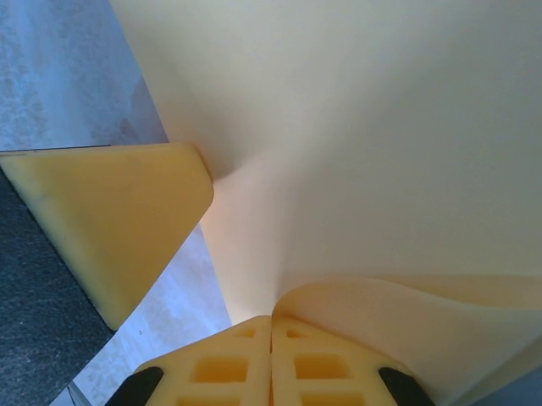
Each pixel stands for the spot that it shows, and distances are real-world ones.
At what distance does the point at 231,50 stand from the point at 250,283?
63 mm

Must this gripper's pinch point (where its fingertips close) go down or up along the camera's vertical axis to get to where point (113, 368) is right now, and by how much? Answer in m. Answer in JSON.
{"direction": "down", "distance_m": 0.089}

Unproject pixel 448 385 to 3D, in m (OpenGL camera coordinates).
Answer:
(0.034, -0.034, -0.063)

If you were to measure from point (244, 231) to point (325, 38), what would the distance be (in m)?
0.053

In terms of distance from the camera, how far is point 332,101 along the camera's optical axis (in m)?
0.063

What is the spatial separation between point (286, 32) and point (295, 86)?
0.011m

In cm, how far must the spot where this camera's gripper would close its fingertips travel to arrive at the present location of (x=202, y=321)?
4.3

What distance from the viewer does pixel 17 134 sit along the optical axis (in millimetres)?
255

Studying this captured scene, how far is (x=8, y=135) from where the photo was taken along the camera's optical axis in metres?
0.279

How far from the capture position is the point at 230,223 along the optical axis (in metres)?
0.097

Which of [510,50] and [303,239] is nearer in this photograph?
[510,50]

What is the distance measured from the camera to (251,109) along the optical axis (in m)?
0.078

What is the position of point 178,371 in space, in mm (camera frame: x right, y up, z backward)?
(-18, -31, -62)

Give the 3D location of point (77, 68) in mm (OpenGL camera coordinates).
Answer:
(-83, 59, -141)

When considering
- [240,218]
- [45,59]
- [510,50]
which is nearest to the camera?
[510,50]

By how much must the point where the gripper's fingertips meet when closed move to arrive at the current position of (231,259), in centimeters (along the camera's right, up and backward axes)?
(-1.3, 1.9, -0.8)

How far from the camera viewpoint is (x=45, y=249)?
0.144 ft

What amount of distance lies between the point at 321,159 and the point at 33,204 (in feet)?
0.164

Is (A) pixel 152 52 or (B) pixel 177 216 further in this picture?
(A) pixel 152 52

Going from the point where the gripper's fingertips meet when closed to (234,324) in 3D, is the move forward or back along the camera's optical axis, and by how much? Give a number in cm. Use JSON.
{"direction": "forward", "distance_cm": 1.8}

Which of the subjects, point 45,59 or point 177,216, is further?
point 45,59

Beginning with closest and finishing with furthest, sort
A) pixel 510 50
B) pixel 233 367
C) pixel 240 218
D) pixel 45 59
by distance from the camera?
pixel 510 50
pixel 233 367
pixel 240 218
pixel 45 59

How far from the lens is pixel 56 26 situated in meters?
0.144

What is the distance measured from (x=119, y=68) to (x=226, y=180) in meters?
0.063

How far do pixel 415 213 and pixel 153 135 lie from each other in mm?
89

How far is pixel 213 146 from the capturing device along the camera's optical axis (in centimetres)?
9.2

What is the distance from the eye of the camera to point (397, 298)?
6.6 cm
